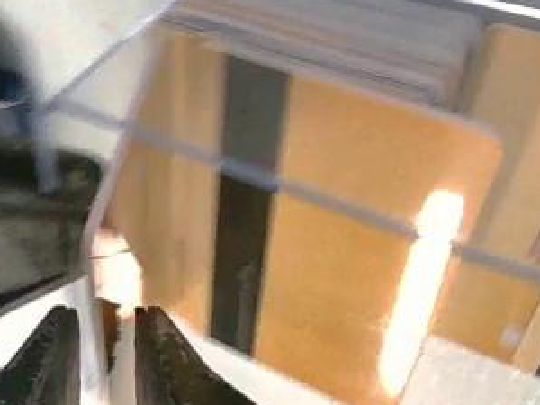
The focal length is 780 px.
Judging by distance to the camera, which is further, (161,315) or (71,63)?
(71,63)

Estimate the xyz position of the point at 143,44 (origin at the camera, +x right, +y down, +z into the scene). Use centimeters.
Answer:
(-2.2, -2.8, 13.5)

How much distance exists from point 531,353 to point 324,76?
0.315 feet

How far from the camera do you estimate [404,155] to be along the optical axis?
0.427 ft

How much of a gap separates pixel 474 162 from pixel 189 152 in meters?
0.044

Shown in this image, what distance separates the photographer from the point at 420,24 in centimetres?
14.6

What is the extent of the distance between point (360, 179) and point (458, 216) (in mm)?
16

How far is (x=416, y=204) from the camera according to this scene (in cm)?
13.1

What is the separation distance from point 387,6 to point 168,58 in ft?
0.141

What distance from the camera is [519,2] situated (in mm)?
149

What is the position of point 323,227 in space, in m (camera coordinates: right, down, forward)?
(0.009, 0.004, 0.139)

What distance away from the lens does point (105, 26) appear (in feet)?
0.629

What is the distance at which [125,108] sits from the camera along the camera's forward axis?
12.3 centimetres

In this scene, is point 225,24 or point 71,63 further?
point 71,63

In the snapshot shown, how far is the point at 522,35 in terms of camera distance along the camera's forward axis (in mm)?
147

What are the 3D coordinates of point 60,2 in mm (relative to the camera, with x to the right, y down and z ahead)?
(-53, -51, 193)

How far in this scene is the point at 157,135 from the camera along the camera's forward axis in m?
0.124

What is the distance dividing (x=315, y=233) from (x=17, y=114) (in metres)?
0.112

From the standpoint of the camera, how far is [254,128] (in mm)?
132

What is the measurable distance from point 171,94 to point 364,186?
0.035 m
